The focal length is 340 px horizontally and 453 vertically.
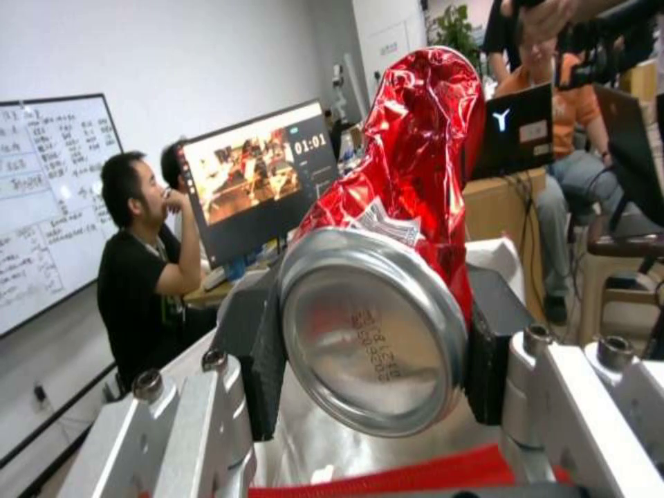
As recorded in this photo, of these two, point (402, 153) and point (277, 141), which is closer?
point (402, 153)

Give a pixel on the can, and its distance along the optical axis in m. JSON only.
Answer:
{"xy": [408, 173], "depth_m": 0.101}

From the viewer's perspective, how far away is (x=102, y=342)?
90.86 inches

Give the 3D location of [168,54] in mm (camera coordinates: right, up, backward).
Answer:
(-1341, 1244, -2778)

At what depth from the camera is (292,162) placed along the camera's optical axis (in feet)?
4.22

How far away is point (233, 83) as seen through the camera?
3448 mm

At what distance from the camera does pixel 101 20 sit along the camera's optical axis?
7.597 ft

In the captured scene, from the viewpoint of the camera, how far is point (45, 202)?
192.3cm

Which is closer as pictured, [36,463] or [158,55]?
[36,463]

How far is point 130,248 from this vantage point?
53.70 inches

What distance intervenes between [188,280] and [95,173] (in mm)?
1374

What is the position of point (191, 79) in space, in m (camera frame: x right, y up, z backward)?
(-1.229, 1.166, -2.971)

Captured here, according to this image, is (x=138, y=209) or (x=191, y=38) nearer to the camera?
(x=138, y=209)

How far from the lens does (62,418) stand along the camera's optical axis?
206.3 cm

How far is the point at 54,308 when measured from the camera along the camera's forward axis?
2.08 m

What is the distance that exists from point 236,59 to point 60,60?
5.595 feet

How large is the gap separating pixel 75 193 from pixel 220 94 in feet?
5.20

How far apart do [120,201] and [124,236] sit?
110 millimetres
